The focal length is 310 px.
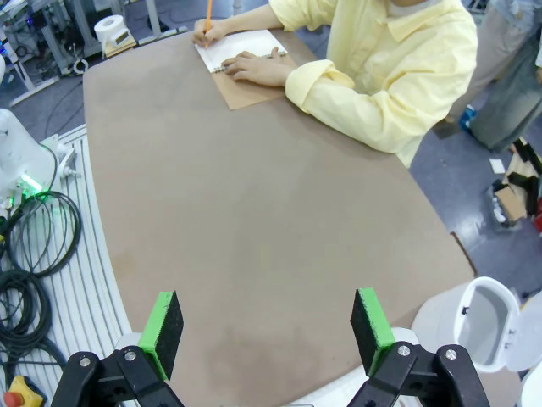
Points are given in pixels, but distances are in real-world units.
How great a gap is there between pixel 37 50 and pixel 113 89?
223.6 centimetres

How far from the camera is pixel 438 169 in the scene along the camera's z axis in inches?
68.57

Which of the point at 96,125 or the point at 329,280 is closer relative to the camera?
the point at 329,280

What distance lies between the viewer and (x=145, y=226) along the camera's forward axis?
0.510 meters

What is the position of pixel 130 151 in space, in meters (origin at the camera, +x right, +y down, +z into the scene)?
(-0.285, -0.123, 0.575)

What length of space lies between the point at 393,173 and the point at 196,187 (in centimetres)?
38.6

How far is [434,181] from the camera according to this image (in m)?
1.699

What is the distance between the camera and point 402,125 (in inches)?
21.15

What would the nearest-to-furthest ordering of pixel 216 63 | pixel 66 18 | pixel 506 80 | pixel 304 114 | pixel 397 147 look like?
pixel 397 147 → pixel 304 114 → pixel 216 63 → pixel 506 80 → pixel 66 18

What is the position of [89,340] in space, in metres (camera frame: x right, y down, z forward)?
(-0.387, 0.274, 0.537)

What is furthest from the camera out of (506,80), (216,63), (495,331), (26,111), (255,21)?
(26,111)

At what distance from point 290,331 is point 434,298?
0.246 m

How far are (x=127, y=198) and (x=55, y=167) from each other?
0.369 meters

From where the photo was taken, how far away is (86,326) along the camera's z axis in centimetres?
54.9

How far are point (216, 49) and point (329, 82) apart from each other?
333 mm

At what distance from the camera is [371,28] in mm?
602

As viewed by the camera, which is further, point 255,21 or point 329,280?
point 255,21

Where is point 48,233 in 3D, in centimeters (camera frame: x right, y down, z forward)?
(-55.4, 5.4, 62.7)

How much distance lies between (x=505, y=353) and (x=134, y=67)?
97.8cm

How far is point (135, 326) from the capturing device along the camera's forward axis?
436 millimetres

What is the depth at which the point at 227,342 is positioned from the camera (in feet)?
1.435

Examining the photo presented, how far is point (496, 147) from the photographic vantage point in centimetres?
181.8

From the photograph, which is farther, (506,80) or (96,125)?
(506,80)
